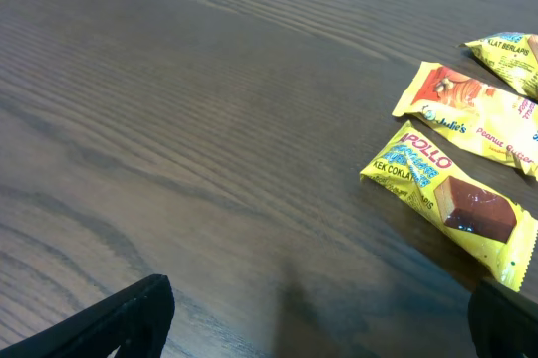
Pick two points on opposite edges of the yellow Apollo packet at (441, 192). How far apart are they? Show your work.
True size ≈ 10.5 cm
Endpoints: (383, 148), (529, 259)
Apparent size = √((529 - 383)² + (259 - 148)²) = 183 px
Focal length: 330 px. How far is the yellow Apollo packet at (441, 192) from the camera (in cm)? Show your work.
Depth = focal length · true size / apparent size = 330 · 10.5 / 183 = 18.9 cm
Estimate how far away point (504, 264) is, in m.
0.177
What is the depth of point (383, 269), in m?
0.189
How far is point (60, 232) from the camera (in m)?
0.198
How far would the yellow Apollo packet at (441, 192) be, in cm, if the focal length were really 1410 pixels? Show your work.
Depth = focal length · true size / apparent size = 1410 · 10.5 / 183 = 80.9 cm
